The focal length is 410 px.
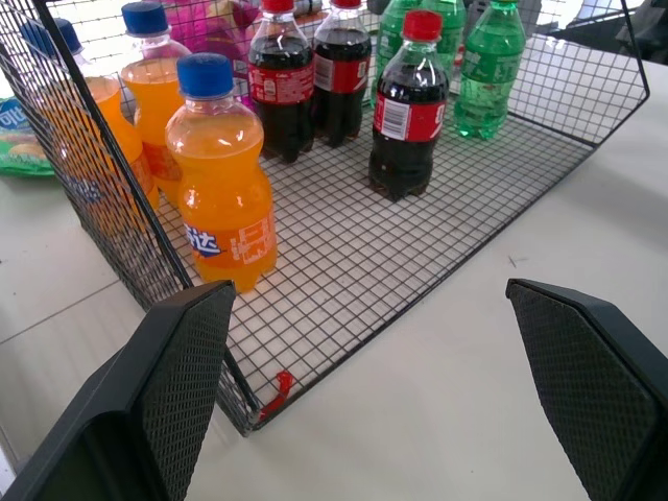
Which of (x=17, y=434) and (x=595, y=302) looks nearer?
(x=595, y=302)

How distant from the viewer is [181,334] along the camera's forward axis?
74 mm

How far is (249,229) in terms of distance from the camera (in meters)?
0.27

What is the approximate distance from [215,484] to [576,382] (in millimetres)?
198

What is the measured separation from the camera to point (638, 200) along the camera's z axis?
1.311 ft

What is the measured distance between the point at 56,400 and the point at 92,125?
7.12 inches

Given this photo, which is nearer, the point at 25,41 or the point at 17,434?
the point at 25,41

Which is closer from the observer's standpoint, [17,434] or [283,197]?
[17,434]

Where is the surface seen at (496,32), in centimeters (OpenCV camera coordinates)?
(16.4, -22.0, 40.6)

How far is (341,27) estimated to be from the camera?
1.242 ft

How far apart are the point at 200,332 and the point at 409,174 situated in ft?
1.03

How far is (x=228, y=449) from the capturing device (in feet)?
0.74

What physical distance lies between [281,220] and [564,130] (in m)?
0.38

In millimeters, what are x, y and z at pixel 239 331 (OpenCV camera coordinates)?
(-64, 55, 282)

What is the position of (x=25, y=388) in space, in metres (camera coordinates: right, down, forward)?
(-0.188, 0.084, 0.247)

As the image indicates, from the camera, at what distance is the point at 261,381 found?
255 millimetres

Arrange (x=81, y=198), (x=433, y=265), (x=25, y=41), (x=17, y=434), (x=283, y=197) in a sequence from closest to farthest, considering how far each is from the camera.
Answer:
(x=25, y=41)
(x=17, y=434)
(x=81, y=198)
(x=433, y=265)
(x=283, y=197)

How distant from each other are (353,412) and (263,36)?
0.31m

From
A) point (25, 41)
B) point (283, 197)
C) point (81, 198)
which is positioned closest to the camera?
point (25, 41)

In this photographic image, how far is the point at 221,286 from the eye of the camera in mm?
95

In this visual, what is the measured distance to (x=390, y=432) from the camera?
0.765ft

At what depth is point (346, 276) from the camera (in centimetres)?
32.1

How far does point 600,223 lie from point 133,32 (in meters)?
0.42
